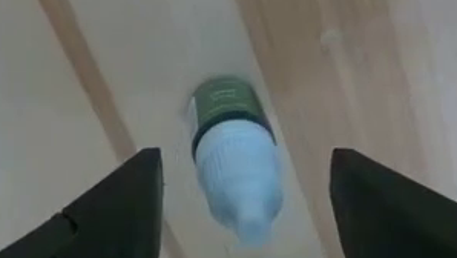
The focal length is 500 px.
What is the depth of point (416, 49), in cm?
13.0
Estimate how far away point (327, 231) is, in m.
0.150
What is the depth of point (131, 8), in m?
0.122
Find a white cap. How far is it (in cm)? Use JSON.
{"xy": [236, 157], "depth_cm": 10.4}
